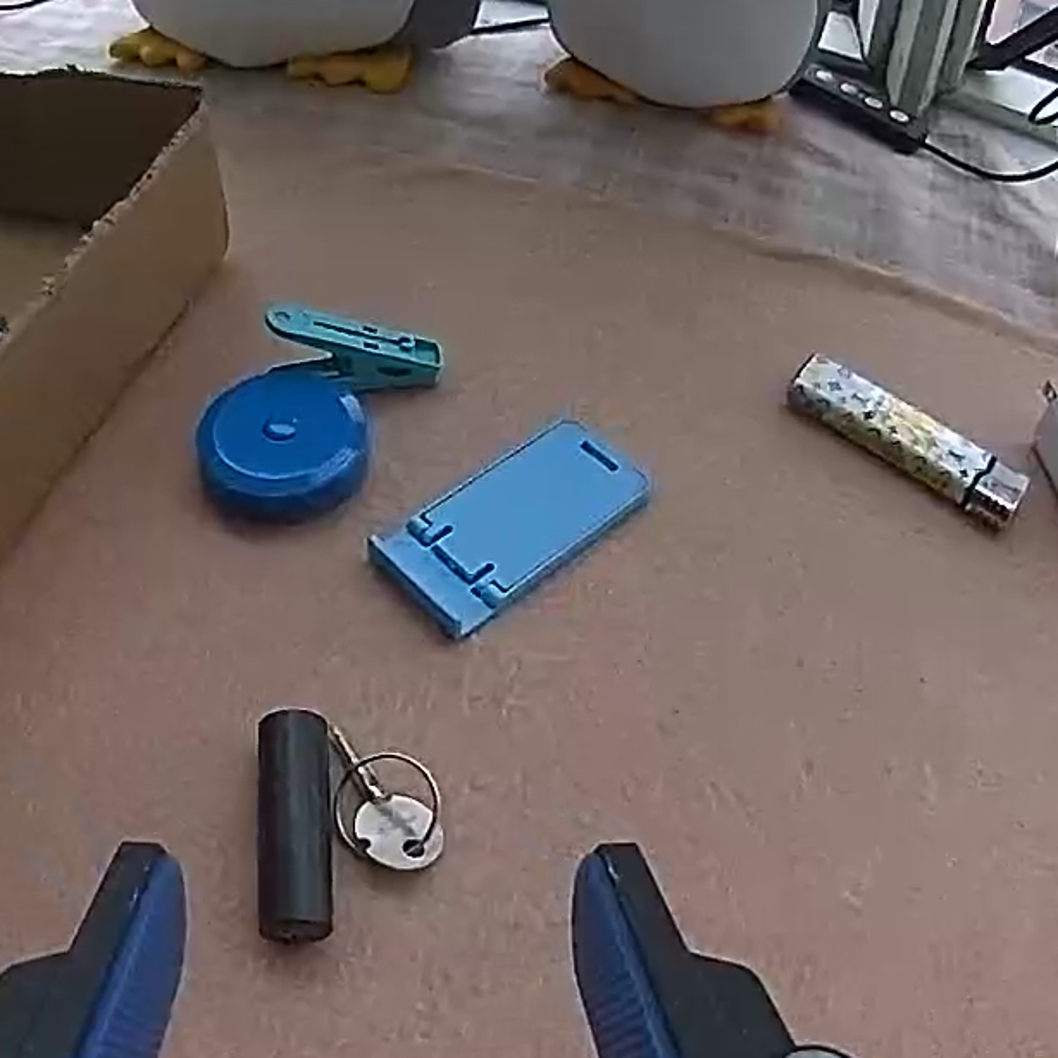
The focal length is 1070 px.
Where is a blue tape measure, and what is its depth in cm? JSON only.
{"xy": [285, 450], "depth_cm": 29.6}
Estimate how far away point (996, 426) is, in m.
0.31
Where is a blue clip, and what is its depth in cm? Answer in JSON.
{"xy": [362, 347], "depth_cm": 31.2}
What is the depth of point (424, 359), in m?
0.32
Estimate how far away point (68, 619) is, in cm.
28.2
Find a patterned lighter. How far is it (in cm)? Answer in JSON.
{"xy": [905, 441], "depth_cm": 29.5}
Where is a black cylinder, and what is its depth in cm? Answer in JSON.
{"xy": [297, 826], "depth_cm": 23.1}
